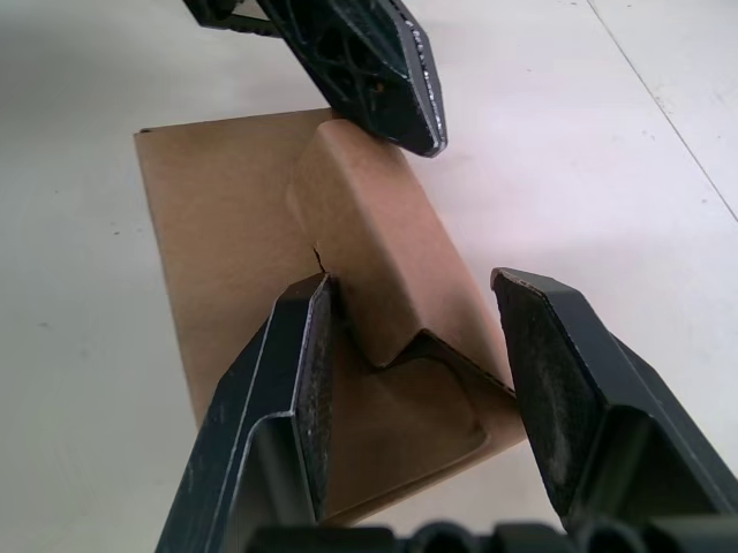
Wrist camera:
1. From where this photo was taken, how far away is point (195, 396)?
0.088 m
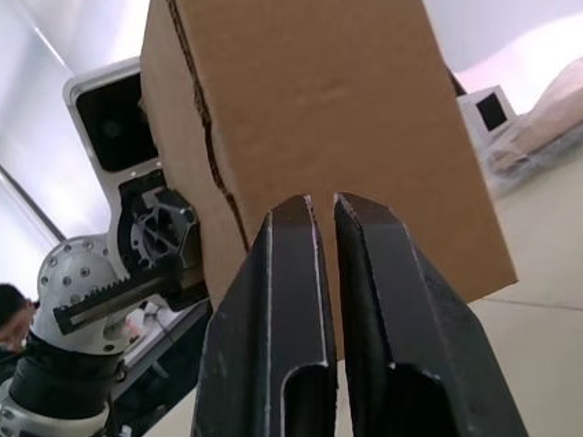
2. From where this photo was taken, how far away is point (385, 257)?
0.072 m
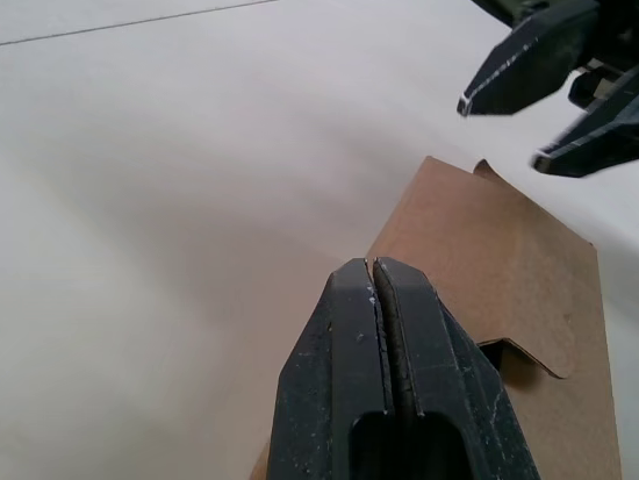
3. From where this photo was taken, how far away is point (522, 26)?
0.130 m
